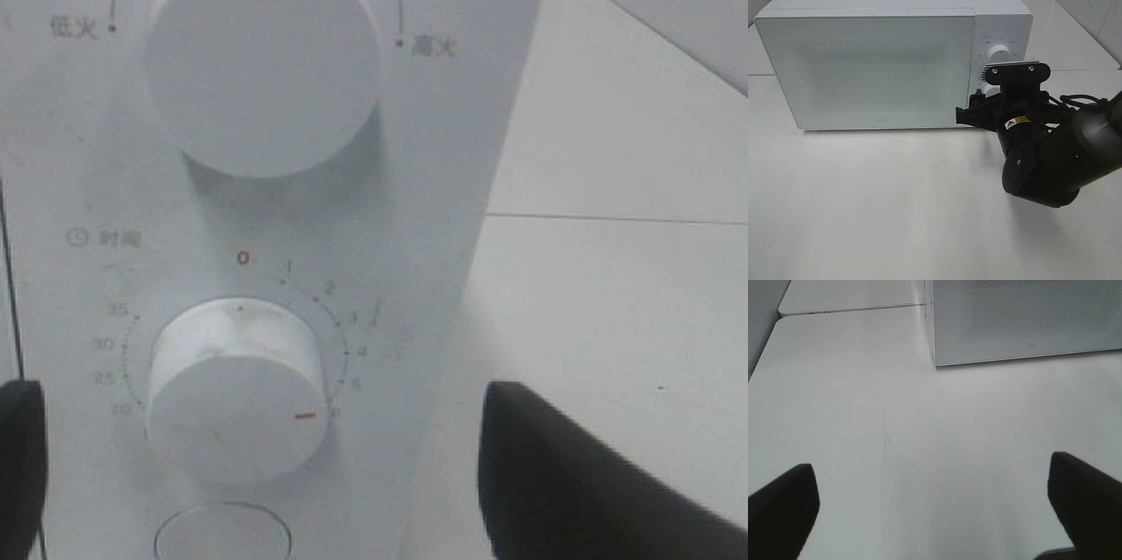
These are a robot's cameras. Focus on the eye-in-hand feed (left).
> Give the end-effector-frame move to the power knob located at 263,48, all three parts.
0.000 m left, 0.057 m up, 0.015 m forward
> Give the end-effector-frame move to the round button located at 223,545, all three parts.
0.010 m left, 0.075 m down, 0.057 m forward
> Measure the sideways offset of the timer knob located at 238,393 from the jaws.
0.005 m left
